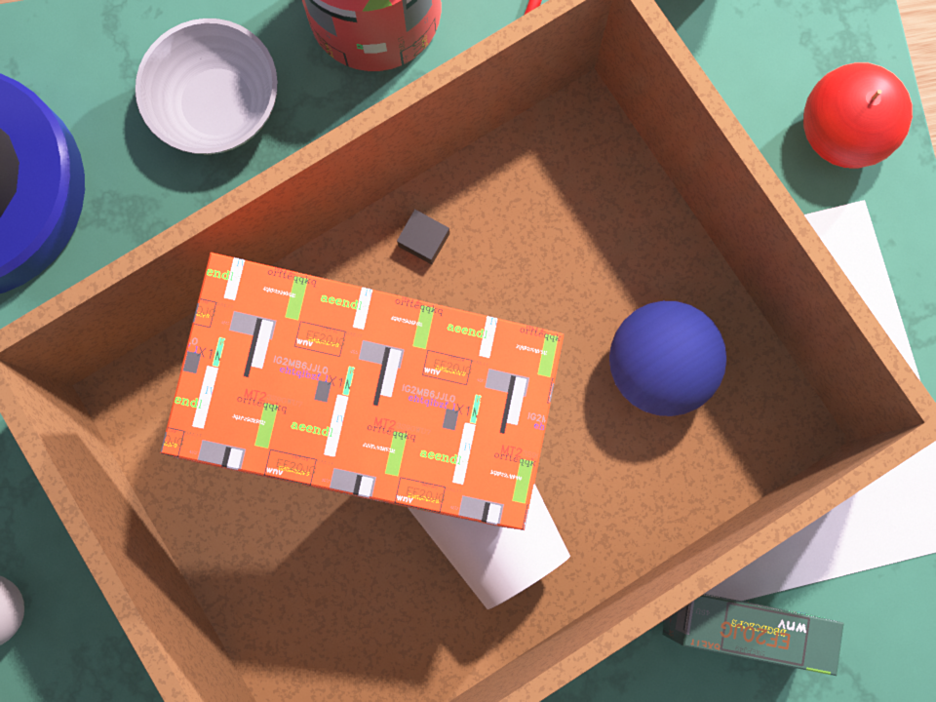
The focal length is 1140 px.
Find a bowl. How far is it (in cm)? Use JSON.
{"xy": [206, 86], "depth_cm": 72.4}
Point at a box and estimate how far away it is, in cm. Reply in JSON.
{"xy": [758, 633], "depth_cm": 60.5}
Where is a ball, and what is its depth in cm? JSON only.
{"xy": [668, 358], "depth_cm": 62.9}
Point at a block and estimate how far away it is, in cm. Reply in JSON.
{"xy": [423, 237], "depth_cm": 69.3}
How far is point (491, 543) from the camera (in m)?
0.61
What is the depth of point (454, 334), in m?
0.56
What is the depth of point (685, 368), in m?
0.63
